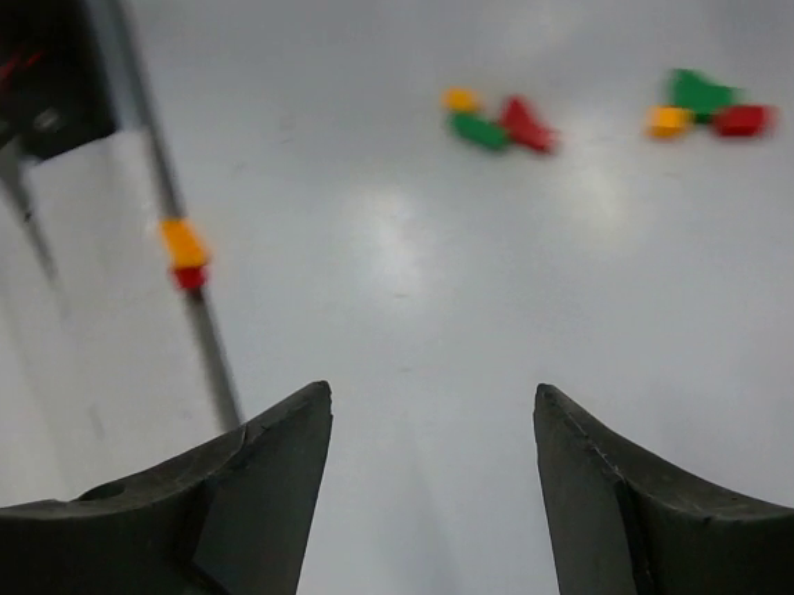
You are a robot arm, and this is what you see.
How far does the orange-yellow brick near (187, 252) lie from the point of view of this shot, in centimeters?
33.7 cm
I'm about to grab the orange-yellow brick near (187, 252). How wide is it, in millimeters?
22 mm
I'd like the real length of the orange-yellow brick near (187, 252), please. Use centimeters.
3.3 cm
